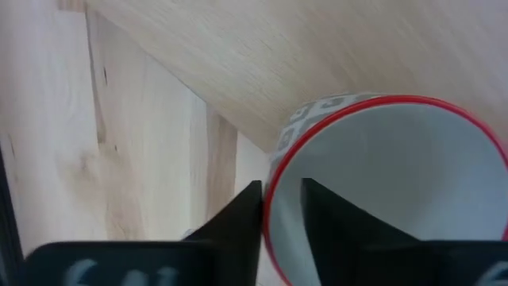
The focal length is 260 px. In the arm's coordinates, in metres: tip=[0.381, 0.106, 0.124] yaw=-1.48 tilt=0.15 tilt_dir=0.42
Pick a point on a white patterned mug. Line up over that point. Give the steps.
White patterned mug: at (409, 157)
Spot straight below the gripper: (276, 149)
Error right in the image ≈ 0.058 m
Error up in the image ≈ 0.013 m, ignoring height (the point only appears below the landing spot because of the viewpoint)
Image right, in the arm's axes = (cos(yaw), sin(yaw)) = (cos(-1.48), sin(-1.48)) = (0.091, -0.996)
Image up, in the arm's axes = (-sin(yaw), cos(yaw)) = (0.996, 0.091)
Move = error right × image right + error up × image up = 0.058 × (0.091, -0.996) + 0.013 × (0.996, 0.091) = (0.018, -0.057) m
Target = tip + move = (0.381, 0.106) + (0.018, -0.057) = (0.399, 0.049) m
Length of the move = √(0.018² + (-0.057)²) = 0.060 m
Lined up before moving (within 0.02 m)? 0.060 ≥ 0.02, so no
